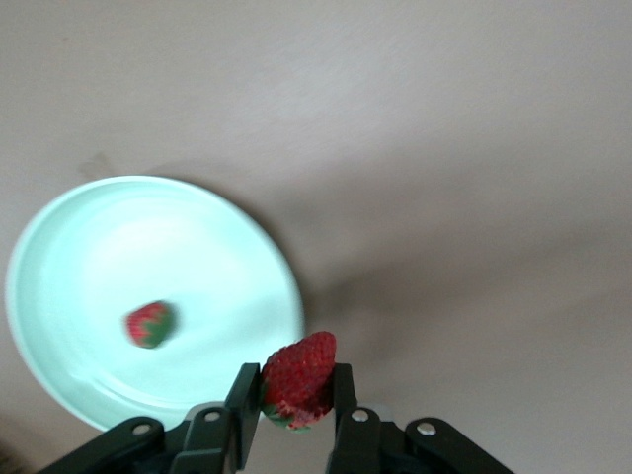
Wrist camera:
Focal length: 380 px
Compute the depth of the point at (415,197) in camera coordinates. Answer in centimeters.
About 25 cm from the camera.

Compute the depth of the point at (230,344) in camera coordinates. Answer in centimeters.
About 28 cm from the camera.

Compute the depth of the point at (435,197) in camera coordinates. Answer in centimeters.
About 25 cm from the camera.

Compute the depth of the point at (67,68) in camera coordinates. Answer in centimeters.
About 24 cm from the camera.

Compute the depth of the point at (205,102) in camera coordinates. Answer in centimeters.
About 24 cm from the camera.

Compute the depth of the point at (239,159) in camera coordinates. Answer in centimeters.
About 25 cm from the camera.

